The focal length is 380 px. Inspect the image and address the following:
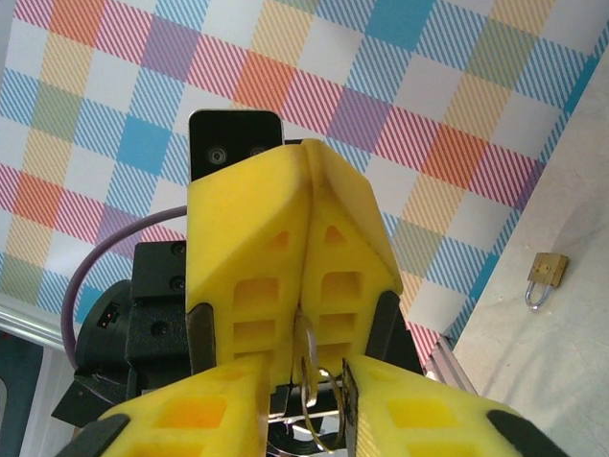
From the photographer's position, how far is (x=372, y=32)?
2.031ft

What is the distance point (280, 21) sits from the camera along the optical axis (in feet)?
2.056

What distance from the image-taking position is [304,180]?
7.1cm

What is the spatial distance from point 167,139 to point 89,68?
185 millimetres

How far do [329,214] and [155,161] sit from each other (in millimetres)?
684

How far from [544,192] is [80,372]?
0.608 metres

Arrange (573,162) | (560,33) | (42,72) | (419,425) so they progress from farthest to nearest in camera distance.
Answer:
(42,72), (560,33), (573,162), (419,425)

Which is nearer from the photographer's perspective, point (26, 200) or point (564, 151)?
point (564, 151)

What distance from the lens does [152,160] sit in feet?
2.254

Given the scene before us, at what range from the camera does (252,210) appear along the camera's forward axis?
7.6 centimetres

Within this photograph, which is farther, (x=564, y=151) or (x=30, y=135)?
(x=30, y=135)

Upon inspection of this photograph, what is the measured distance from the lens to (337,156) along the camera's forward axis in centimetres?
8.2

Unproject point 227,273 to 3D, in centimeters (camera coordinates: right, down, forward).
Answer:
(-1.6, 0.9, 7.6)

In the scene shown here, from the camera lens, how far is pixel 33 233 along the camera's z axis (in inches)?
28.96

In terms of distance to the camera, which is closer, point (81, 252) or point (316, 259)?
point (316, 259)

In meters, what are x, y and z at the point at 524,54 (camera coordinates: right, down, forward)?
(0.354, -0.281, 0.609)

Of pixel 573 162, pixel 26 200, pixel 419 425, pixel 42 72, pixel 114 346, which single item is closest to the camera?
pixel 419 425

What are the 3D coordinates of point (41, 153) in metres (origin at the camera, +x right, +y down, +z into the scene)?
(-0.498, -0.143, 0.701)

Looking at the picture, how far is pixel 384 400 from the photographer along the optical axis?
68 millimetres

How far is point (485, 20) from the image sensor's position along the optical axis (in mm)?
604

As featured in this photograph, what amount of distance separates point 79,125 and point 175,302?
0.695 m

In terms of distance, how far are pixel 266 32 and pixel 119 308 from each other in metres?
0.572

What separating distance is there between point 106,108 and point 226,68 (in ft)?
0.767
